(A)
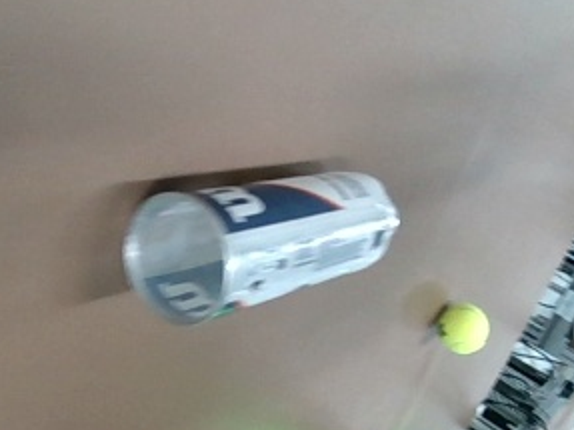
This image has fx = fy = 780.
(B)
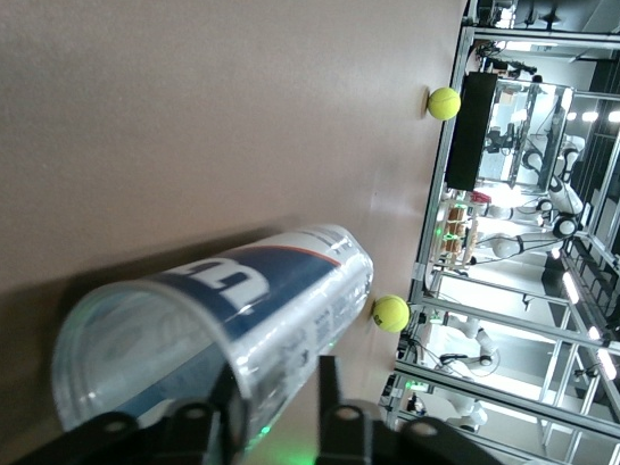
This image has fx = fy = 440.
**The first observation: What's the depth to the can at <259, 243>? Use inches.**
Roughly 17.2 inches

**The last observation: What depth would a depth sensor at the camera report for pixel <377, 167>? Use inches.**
Roughly 23.5 inches

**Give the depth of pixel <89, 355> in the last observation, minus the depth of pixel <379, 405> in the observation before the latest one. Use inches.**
-34.9 inches

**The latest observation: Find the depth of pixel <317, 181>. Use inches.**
Roughly 15.0 inches

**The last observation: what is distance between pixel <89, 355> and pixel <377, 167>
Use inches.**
Roughly 19.3 inches

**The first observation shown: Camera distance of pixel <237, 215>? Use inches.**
Roughly 17.0 inches

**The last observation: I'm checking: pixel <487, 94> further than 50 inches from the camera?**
Yes

